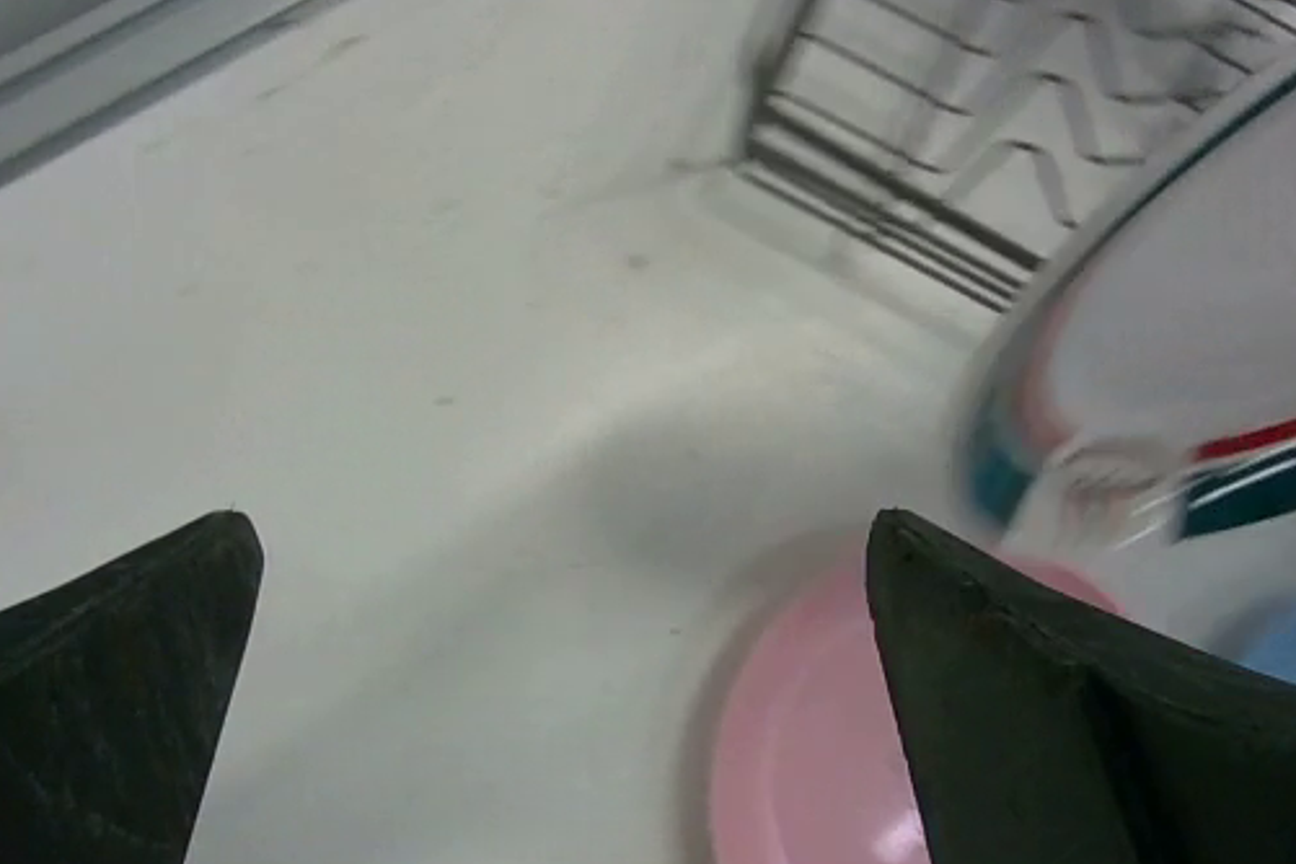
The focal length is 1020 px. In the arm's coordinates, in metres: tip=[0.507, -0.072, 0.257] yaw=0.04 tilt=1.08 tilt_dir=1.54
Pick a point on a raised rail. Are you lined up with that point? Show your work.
Raised rail: pixel (174, 45)
Where the gripper would land if lowered straight down: (495, 581)
Offset right in the image ~ -0.134 m
Offset up in the image ~ 0.214 m
Image right, in the arm's axes = (cos(yaw), sin(yaw)) = (cos(0.04), sin(0.04)) = (0.999, 0.040)
Image up, in the arm's axes = (-sin(yaw), cos(yaw)) = (-0.040, 0.999)
Move = offset right * image right + offset up * image up = -0.134 * (0.999, 0.040) + 0.214 * (-0.040, 0.999) = (-0.142, 0.208) m
New position = tip + move = (0.507, -0.072) + (-0.142, 0.208) = (0.365, 0.136) m
Length of the move = sqrt((-0.142)**2 + 0.208**2) = 0.252 m
Lined up (within 0.02 m)? 0.252 >= 0.02, so no
